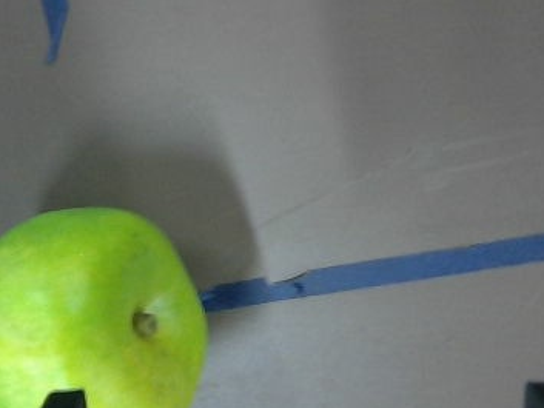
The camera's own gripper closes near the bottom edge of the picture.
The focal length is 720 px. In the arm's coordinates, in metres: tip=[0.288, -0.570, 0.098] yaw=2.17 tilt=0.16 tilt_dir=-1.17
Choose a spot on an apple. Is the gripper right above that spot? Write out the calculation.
Apple: pixel (77, 334)
Where the gripper would land: (325, 278)
Offset right in the image: about -0.071 m
Offset up in the image: about -0.003 m
Image right, in the arm's axes = (cos(yaw), sin(yaw)) = (cos(2.17), sin(2.17)) = (-0.564, 0.826)
Image up, in the arm's axes = (-sin(yaw), cos(yaw)) = (-0.826, -0.564)
Move = offset right * image right + offset up * image up = -0.071 * (-0.564, 0.826) + (-0.003) * (-0.826, -0.564) = (0.043, -0.057) m
Goal = tip + move = (0.288, -0.570) + (0.043, -0.057) = (0.331, -0.627) m
Distance to move = sqrt(0.043^2 + (-0.057)^2) = 0.071 m
Lined up (within 0.02 m)? 0.071 >= 0.02, so no
